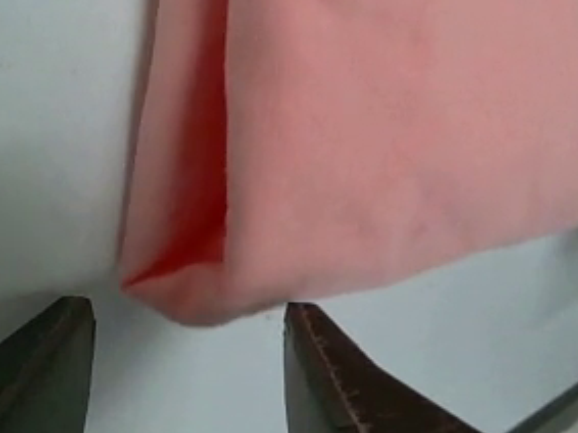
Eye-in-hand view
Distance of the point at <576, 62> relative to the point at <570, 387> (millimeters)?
roughly 240 millimeters
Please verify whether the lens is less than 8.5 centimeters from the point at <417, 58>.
no
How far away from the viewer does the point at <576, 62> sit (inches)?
roughly 8.7 inches
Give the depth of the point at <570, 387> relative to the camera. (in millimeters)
roughly 413 millimeters
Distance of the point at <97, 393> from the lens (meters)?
roughly 0.163 meters
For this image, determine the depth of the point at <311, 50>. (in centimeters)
roughly 14.8 centimeters
